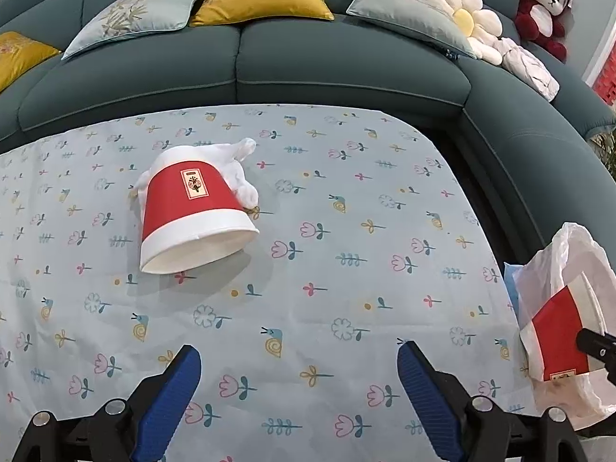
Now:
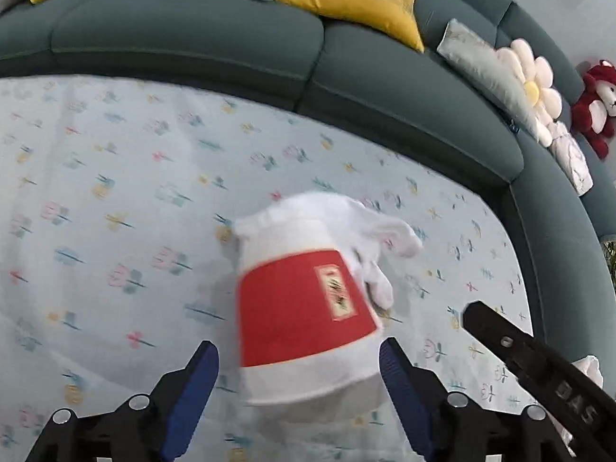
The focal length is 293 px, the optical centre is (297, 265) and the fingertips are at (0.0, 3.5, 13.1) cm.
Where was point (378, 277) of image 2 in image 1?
[242, 185]
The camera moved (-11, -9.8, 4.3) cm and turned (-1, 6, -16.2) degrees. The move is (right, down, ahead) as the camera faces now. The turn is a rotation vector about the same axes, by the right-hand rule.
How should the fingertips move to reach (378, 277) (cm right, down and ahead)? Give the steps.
Match in image 1: (242, 185)
Lens distortion: small
Without the rotation = (242, 185) rotated by (1, -6, 16.2) degrees = (236, 161)
Parallax in x = 236 - 378 = -142 px
Pixels from centre = 236 - 297 = -61 px
Depth = (focal length · move right - pixels from centre · move ahead) / parallax = (293 · (-11) - (-61) · 4.3) / (-142) = (-3223 - (-262.3)) / (-142) = -2960.7 / (-142) = 20.8 cm
Right of the camera ≈ 6.0 cm
Down from the camera ≈ 0.9 cm
From the fingertips = (right, down, depth) - fingertips = (6.0, 0.9, 20.8) - (0.0, 3.5, 13.1) = (6.0, -2.6, 7.7) cm
Between the fingers? no
